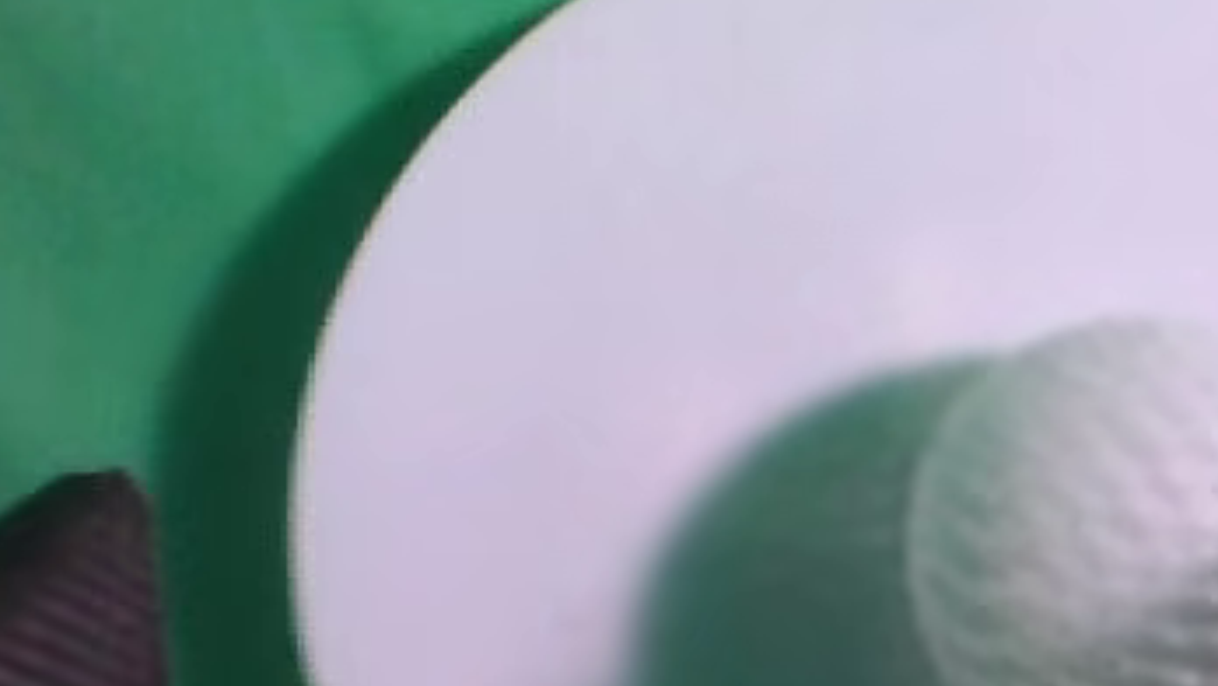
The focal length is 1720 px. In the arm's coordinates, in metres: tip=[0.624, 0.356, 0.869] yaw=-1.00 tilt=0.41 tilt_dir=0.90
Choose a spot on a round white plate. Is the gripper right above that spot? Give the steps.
Round white plate: pixel (698, 320)
Where the gripper would land: (858, 484)
Gap right in the picture ≈ -0.016 m
Gap up in the picture ≈ 0.016 m
Picture right, in the arm's axes = (cos(yaw), sin(yaw)) = (cos(-1.00), sin(-1.00)) = (0.540, -0.841)
Picture up, in the arm's axes = (-sin(yaw), cos(yaw)) = (0.841, 0.540)
Move = gap right × picture right + gap up × picture up = -0.016 × (0.540, -0.841) + 0.016 × (0.841, 0.540) = (0.005, 0.022) m
New position = tip + move = (0.624, 0.356) + (0.005, 0.022) = (0.629, 0.378) m
Distance to move = √(0.005² + 0.022²) = 0.023 m
Lined up (within 0.02 m)? 0.023 ≥ 0.02, so no
